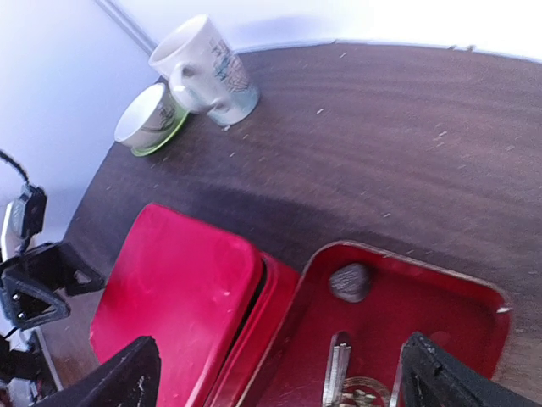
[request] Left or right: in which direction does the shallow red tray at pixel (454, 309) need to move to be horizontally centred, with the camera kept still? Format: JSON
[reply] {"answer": "left"}
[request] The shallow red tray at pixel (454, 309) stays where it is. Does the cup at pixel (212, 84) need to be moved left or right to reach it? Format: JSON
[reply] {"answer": "right"}
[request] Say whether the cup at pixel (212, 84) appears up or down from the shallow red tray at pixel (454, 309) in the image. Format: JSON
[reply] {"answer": "up"}
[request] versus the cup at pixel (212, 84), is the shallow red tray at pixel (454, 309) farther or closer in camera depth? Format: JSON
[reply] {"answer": "closer"}
